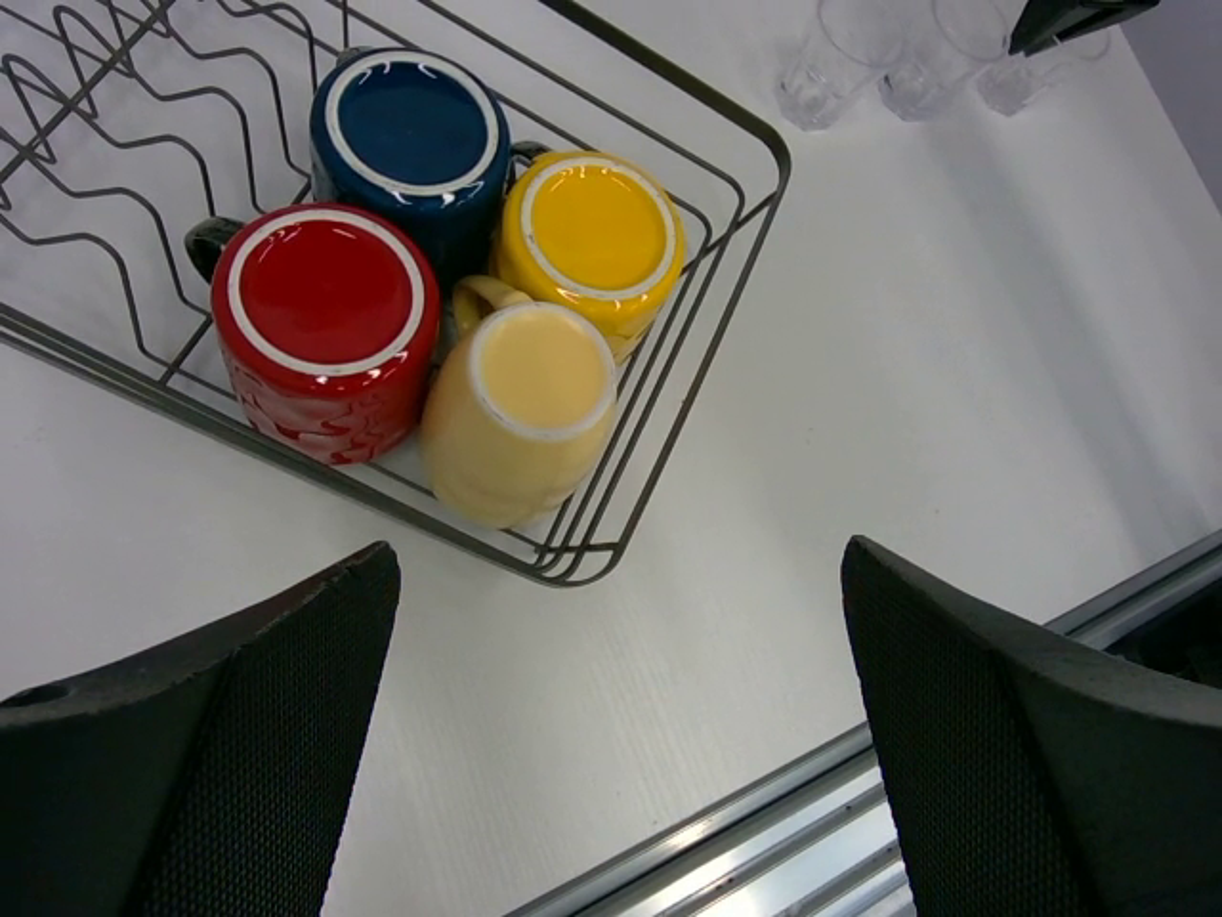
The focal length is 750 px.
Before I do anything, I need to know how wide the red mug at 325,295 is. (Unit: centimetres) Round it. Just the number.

8

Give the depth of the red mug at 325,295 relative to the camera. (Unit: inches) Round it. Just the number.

11

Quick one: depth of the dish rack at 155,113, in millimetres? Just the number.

385

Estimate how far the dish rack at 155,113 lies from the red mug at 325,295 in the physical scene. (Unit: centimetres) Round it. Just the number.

21

